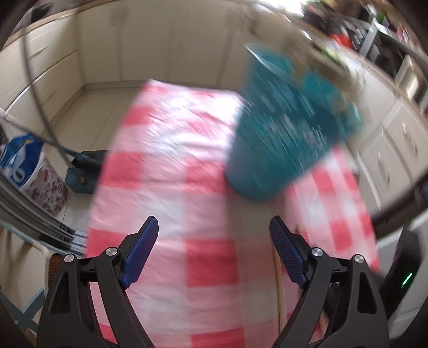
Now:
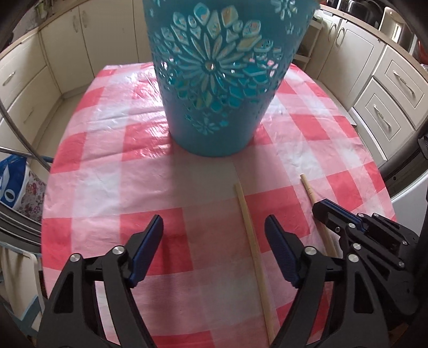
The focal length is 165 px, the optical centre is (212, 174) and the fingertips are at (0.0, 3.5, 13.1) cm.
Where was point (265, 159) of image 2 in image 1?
[290, 207]
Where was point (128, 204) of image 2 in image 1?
[192, 231]
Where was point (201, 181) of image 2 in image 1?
[248, 219]
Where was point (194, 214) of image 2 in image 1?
[242, 244]
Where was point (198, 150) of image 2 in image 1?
[247, 194]
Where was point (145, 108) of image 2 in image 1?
[202, 144]
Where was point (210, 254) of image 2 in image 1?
[250, 273]
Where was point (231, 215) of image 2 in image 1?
[266, 247]
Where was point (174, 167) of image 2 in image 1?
[228, 205]
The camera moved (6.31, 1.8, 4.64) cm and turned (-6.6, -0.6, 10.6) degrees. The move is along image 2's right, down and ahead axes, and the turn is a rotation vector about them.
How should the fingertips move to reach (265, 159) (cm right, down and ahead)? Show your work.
Same point in image 1: (290, 207)
Lens distortion: too large to triangulate
Depth by eye ~ 17.1 cm
Right of the camera = (x - centre x) * depth / focal length = (265 - 212) * 17.1 / 165 = 5.5 cm
Down from the camera = (y - centre y) * depth / focal length = (159 - 174) * 17.1 / 165 = -1.6 cm
Offset = (right, down, depth) - fingertips = (5.5, -1.6, 17.1) - (0.0, 3.5, 13.1) = (5.5, -5.1, 4.0) cm
Between the fingers? no
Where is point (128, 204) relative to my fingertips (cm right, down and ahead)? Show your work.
Same point in image 1: (192, 231)
Lens distortion: too large to triangulate
Depth by eye ~ 13.0 cm
Right of the camera ~ -7.4 cm
Down from the camera ~ 2.7 cm
Offset = (right, down, depth) - fingertips = (-7.4, 2.7, 13.0) - (0.0, 3.5, 13.1) = (-7.4, -0.8, -0.1) cm
Between the fingers? no
